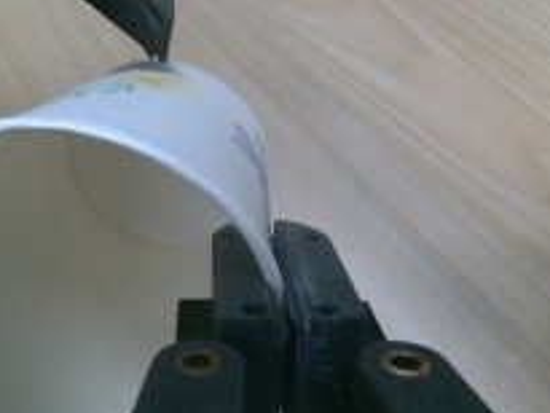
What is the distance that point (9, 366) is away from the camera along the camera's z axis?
0.10 meters

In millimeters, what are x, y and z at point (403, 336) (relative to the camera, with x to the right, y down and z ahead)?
(40, 42, 189)

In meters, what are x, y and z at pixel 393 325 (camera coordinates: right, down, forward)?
(0.037, 0.039, 0.192)

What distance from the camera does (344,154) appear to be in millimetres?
235

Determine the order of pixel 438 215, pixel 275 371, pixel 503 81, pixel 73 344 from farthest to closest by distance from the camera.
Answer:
pixel 503 81, pixel 438 215, pixel 73 344, pixel 275 371

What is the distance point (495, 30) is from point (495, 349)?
0.477 feet

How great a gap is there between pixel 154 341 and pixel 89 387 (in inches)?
1.02

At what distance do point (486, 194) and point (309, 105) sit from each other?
0.263 ft

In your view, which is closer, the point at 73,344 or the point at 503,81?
the point at 73,344

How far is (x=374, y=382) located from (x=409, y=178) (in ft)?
0.54

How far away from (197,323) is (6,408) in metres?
0.04

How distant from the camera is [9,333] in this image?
0.345ft

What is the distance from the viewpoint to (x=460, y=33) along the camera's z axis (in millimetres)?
265

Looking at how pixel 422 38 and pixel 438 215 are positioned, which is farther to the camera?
pixel 422 38

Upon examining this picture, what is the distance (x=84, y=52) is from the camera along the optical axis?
0.962 ft

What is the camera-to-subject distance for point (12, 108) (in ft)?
0.90

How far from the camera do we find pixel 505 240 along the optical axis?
205 mm

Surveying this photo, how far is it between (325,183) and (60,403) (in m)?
0.14

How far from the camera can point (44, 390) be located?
0.361ft

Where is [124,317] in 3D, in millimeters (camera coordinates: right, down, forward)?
(-38, 28, 145)

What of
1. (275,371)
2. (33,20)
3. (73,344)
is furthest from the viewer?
(33,20)

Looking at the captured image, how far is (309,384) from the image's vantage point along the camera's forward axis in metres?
0.08

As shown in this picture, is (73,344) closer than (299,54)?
Yes
